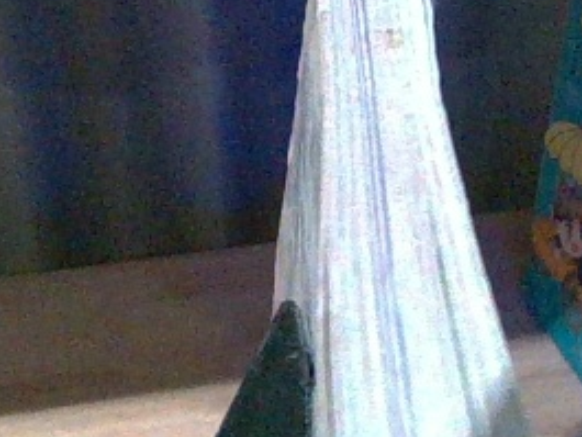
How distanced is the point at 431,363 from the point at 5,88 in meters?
0.559

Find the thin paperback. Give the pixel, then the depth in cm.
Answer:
(385,273), 8.0 cm

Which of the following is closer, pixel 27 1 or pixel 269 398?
pixel 269 398

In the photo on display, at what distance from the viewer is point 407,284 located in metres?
0.079

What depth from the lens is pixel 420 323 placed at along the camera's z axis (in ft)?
0.252

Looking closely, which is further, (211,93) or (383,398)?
(211,93)

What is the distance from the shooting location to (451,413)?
7.2cm

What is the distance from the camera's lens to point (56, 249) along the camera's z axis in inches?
25.68

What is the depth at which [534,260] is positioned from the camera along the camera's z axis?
0.484 metres

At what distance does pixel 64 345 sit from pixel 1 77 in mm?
198

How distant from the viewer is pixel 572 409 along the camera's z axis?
0.431m

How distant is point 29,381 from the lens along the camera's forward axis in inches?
18.54

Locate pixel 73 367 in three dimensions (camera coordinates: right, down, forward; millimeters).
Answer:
(-118, 81, 479)

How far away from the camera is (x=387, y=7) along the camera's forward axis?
103 millimetres

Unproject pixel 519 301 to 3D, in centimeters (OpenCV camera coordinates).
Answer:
(12.9, 4.7, 50.5)

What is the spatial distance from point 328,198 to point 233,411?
22mm

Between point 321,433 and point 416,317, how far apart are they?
0.042 feet

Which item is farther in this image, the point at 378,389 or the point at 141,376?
the point at 141,376
